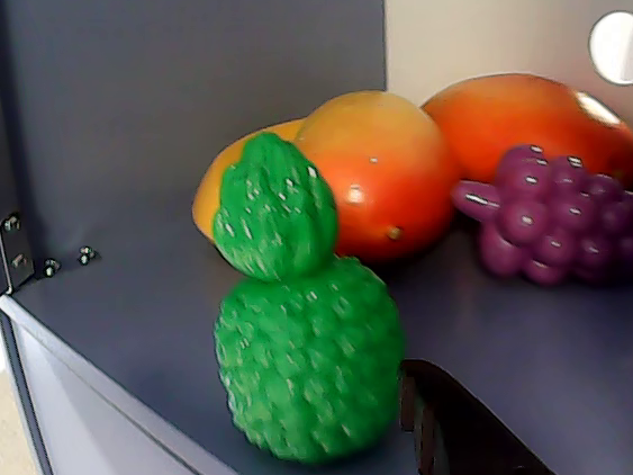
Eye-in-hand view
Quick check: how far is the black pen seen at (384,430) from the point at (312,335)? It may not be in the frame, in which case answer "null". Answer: null
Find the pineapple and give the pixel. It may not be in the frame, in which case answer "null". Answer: (307,358)
